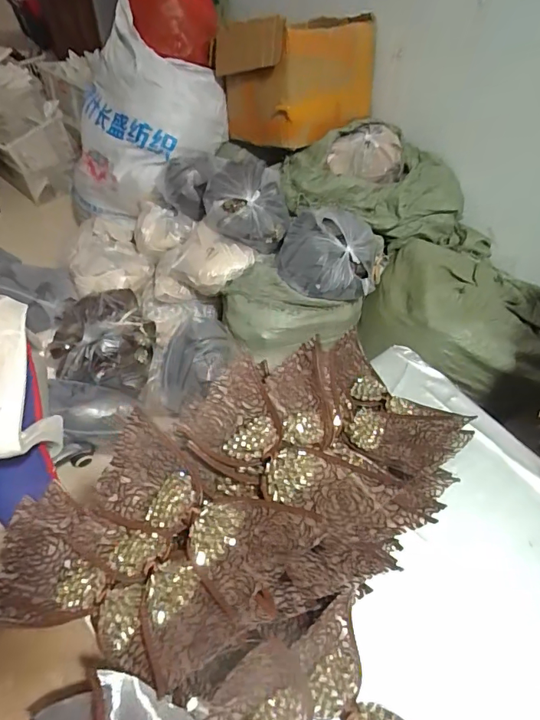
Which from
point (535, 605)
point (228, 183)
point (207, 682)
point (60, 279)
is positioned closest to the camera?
point (207, 682)

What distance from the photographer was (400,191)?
132.3cm

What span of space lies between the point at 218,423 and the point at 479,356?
0.857 meters

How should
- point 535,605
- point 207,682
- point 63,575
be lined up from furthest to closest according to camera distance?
point 535,605
point 63,575
point 207,682

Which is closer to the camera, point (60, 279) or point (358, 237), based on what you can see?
point (358, 237)

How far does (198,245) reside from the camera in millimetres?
1330

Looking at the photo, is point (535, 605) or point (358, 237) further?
point (358, 237)

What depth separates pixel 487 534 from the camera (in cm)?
52.6

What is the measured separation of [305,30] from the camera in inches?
47.05

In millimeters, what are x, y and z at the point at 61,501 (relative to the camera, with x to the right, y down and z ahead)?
(-213, 144, 464)

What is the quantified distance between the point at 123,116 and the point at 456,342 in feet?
4.011

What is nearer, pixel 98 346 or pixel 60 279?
pixel 98 346

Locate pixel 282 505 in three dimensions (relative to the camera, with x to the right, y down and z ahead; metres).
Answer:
(0.011, 0.131, 0.405)

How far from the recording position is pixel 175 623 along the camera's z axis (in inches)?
15.35

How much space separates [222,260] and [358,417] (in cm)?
81.7

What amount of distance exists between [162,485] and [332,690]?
241 mm

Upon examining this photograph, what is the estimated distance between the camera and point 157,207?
145.0 centimetres

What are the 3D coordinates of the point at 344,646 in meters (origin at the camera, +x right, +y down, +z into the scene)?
(0.070, 0.269, 0.427)

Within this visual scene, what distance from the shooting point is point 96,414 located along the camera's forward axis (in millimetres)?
1227

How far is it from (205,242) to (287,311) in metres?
0.338

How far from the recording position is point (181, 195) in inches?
54.19

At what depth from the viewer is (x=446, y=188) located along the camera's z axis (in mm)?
1337

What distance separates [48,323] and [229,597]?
1229mm
